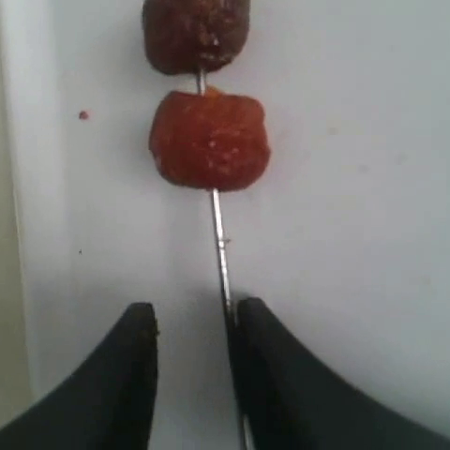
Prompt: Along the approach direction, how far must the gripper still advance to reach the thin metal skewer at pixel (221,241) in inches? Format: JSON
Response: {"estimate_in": 0.5}

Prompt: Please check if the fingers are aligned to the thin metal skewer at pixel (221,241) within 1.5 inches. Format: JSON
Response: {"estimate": true}

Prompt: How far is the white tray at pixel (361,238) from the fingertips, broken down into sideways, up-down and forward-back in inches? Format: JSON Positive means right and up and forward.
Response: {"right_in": 1.5, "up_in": 1.2, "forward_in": -0.2}

